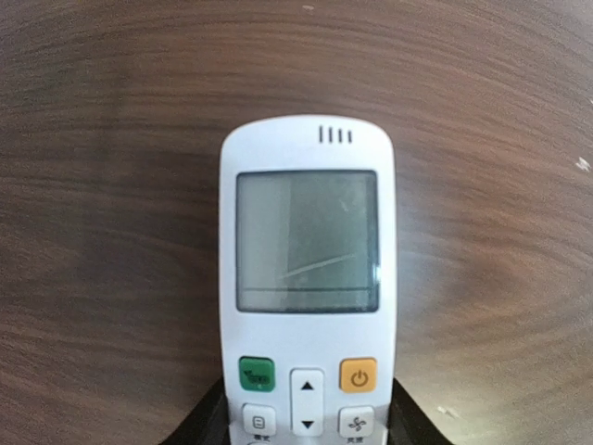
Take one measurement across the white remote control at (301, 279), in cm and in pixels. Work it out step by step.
Real size ≈ 4.4 cm
Opposite edges: (220, 279), (396, 279)
Size in pixels = 396 - 220 = 176 px
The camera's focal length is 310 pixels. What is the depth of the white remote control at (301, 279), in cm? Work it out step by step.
Distance = focal length * real size / size in pixels = 310 * 4.4 / 176 = 7.8 cm
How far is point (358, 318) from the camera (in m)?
0.073
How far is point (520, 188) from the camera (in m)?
0.112
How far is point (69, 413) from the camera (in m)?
0.092
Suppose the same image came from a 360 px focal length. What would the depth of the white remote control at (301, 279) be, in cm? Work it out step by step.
Distance = focal length * real size / size in pixels = 360 * 4.4 / 176 = 9.0 cm
